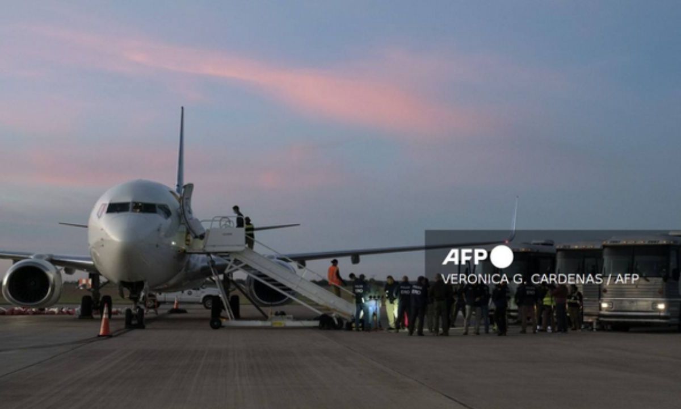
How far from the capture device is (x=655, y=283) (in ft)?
84.2

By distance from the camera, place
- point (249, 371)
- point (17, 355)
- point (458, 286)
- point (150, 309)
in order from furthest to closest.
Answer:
1. point (150, 309)
2. point (458, 286)
3. point (17, 355)
4. point (249, 371)

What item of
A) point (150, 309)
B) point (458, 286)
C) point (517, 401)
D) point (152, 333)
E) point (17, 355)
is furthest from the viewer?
point (150, 309)

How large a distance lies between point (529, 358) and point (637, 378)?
11.4 feet

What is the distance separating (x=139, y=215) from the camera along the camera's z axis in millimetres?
23953

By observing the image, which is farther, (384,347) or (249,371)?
(384,347)

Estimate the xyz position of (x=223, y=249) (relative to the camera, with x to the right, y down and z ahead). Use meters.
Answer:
(-3.32, 1.28, 24.89)

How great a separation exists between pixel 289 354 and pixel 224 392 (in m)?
5.50

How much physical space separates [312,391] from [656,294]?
1734 centimetres

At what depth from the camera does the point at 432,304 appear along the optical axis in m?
24.4

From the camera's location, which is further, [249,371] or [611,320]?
[611,320]

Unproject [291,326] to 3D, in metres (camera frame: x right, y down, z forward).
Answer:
(-1.46, 3.68, 26.30)

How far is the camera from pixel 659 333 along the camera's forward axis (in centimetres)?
2617

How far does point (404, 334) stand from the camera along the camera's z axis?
2389 cm

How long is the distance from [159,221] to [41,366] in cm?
1053

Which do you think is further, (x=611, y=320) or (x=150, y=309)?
(x=150, y=309)

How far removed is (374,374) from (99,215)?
13.6m

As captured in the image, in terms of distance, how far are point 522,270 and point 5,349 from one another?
65.3ft

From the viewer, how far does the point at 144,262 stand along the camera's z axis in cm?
2352

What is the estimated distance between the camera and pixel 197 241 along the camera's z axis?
25.6m

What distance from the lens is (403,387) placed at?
1141cm

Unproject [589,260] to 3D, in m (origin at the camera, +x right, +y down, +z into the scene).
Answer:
(8.68, 1.94, 30.41)

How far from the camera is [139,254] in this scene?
76.3 feet
